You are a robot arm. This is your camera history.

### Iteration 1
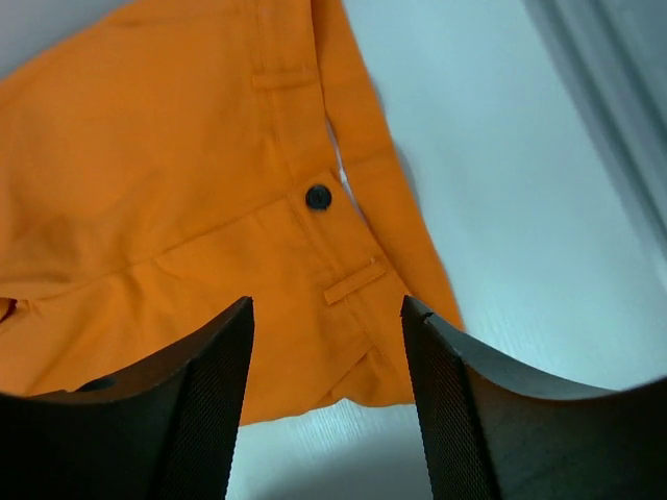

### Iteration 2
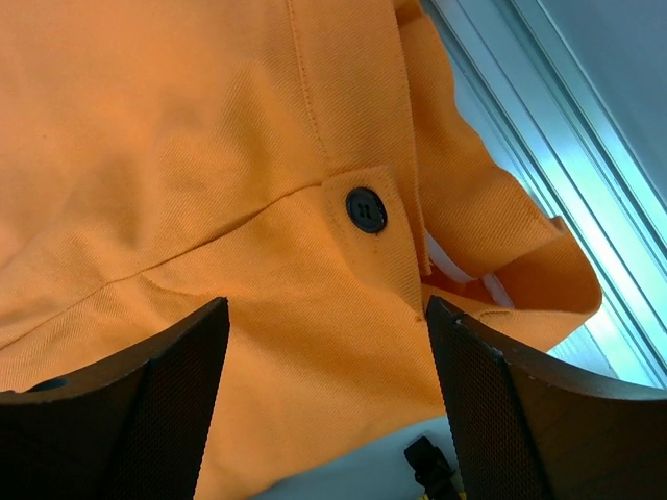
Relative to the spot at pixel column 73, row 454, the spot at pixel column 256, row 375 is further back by 17.7 centimeters.
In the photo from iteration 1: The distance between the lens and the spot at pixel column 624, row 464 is 4.2 centimeters.
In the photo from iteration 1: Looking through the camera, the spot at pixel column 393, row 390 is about 29.6 centimeters away.
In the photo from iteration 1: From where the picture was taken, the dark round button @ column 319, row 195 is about 31.7 centimeters away.
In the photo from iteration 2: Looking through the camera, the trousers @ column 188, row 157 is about 21.5 centimeters away.
